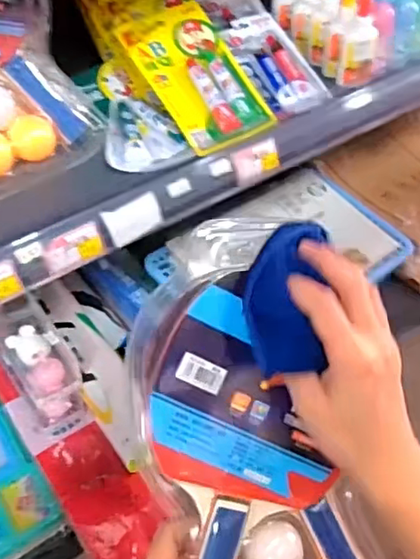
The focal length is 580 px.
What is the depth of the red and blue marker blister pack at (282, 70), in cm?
63.5
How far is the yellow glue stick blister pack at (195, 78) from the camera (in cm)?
60.1
